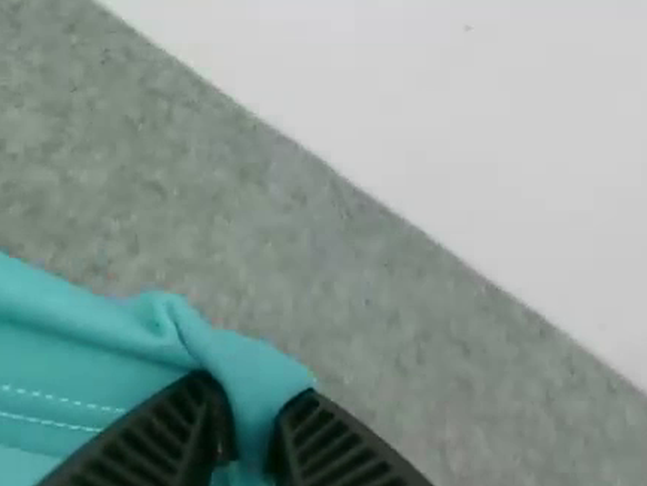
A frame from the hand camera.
From the lens, pixel (582,251) is about 47.0 cm away.
Of the pair pixel (328,21) and pixel (583,431), the one farther out is pixel (583,431).
In the comparison between pixel (240,453) and pixel (161,2), the closer to the camera is pixel (240,453).
The depth of pixel (349,52) is 40.6 cm.
From where the picture was taken, pixel (620,349) is about 52.6 cm away.
The distance from pixel (240,453) to pixel (583,431) is 39.2 cm.
